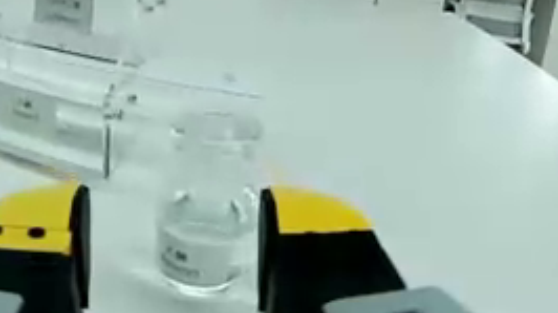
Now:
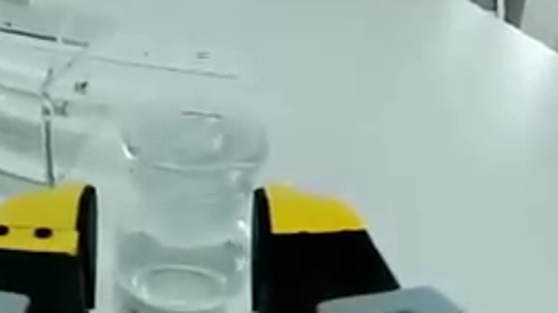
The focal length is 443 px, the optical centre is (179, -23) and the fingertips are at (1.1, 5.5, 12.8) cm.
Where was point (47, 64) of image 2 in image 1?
[107, 81]
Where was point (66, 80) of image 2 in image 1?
[121, 94]
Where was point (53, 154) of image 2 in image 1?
[111, 150]
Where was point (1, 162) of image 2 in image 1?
[67, 158]
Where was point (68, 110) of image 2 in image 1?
[123, 117]
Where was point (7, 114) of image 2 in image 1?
[74, 119]
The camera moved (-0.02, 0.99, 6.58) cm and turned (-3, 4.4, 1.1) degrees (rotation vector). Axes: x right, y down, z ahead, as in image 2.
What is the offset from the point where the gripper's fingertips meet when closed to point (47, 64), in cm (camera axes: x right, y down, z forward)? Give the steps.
Same point in image 1: (107, 81)
Lens distortion: too large to triangulate
Estimated depth ≈ 22.7 cm
Right of the camera ≈ -7.1 cm
Down from the camera ≈ 4.7 cm
From the fingertips = (right, down, depth) - fingertips = (-7.1, 4.7, 22.7) - (1.1, 5.5, 12.8) = (-8.2, -0.8, 9.9) cm
Between the fingers? no
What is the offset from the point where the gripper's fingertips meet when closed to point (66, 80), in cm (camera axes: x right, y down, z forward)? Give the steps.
Same point in image 1: (121, 94)
Lens distortion: too large to triangulate
Estimated depth ≈ 22.6 cm
Right of the camera ≈ -6.0 cm
Down from the camera ≈ 5.5 cm
From the fingertips = (right, down, depth) - fingertips = (-6.0, 5.5, 22.6) - (1.1, 5.5, 12.8) = (-7.1, 0.0, 9.8) cm
Between the fingers? no
